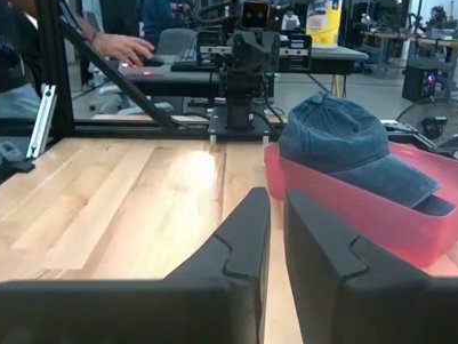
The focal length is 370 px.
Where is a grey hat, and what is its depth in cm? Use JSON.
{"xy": [332, 140], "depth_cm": 47.5}
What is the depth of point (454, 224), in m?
0.404
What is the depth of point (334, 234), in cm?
7.5
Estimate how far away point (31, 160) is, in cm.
63.9
